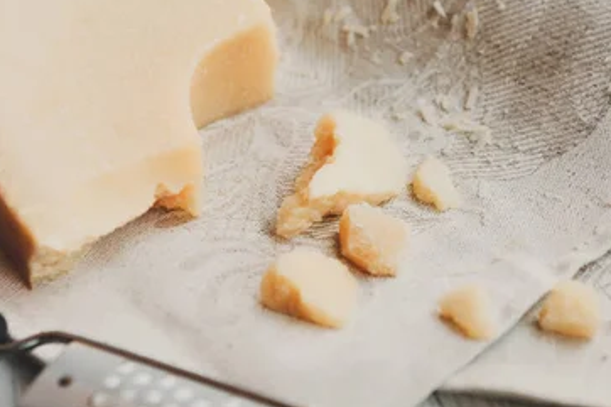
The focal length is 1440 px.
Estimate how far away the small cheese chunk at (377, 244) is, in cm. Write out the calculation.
Edge pixels: (338, 223), (406, 247)
Actual span ≈ 2.4 cm
Apparent span = √((406 - 338)² + (247 - 223)²) = 72 px
Distance from the camera = focal length · actual span / apparent span = 1440 · 2.4 / 72 = 48.0 cm
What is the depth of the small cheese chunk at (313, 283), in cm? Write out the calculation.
Edge pixels: (264, 273), (355, 304)
Actual span ≈ 3.1 cm
Apparent span = √((355 - 264)² + (304 - 273)²) = 96 px
Distance from the camera = focal length · actual span / apparent span = 1440 · 3.1 / 96 = 46.5 cm
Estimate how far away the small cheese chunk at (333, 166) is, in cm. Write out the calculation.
Edge pixels: (274, 222), (408, 173)
Actual span ≈ 5.0 cm
Apparent span = √((408 - 274)² + (222 - 173)²) = 143 px
Distance from the camera = focal length · actual span / apparent span = 1440 · 5.0 / 143 = 50.3 cm
